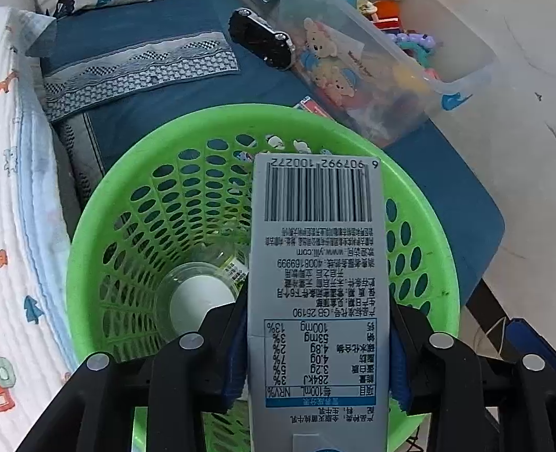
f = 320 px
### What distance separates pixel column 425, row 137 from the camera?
About 696 millimetres

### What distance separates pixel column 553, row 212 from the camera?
About 564 millimetres

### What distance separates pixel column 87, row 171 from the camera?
About 502 millimetres

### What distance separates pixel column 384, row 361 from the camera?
About 87 millimetres

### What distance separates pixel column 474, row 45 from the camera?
About 526 millimetres

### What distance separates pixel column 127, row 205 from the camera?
About 198 millimetres

